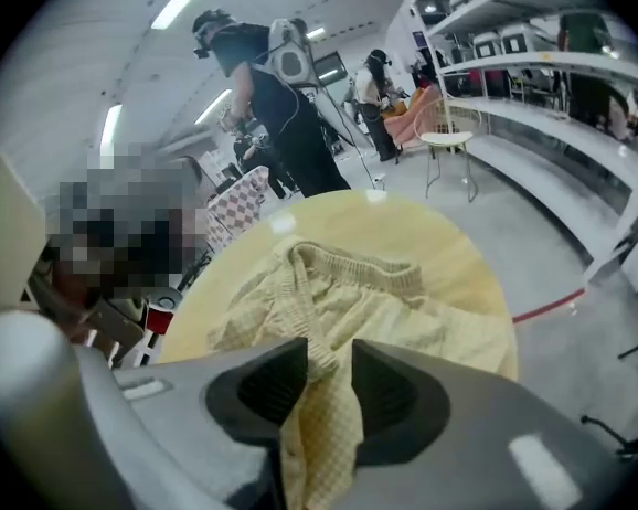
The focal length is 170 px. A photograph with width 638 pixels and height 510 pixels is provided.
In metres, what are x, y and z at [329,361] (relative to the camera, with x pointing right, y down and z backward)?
(0.008, 0.090, -0.125)

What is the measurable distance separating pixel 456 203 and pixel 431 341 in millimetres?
1541

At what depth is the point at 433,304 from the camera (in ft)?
0.413

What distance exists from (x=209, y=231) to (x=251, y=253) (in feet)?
4.453

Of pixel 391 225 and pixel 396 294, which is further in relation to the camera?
pixel 391 225

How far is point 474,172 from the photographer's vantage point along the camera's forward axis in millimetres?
1194

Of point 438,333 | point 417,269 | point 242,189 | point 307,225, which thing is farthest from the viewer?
point 242,189

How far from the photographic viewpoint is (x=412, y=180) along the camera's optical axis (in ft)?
5.282

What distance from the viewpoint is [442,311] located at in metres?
0.118

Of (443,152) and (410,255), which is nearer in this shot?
(410,255)

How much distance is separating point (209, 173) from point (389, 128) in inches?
183.96

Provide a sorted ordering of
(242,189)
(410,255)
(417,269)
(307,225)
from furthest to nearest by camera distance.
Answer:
(242,189) > (307,225) > (410,255) > (417,269)

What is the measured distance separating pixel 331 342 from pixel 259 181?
6.061 feet

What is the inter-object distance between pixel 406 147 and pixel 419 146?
0.727 ft

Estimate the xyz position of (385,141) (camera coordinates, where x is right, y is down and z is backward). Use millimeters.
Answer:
(938, -1632, -2003)

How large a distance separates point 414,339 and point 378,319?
0.037 meters

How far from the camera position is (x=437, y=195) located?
127.0cm

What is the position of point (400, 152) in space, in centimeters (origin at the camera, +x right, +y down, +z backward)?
(128.8, -165.8, -225.3)

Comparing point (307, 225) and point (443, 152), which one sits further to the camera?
point (443, 152)

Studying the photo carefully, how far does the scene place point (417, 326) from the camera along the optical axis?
119 mm

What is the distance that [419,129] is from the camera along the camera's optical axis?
1520 millimetres

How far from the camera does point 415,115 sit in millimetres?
1395

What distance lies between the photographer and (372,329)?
0.137m
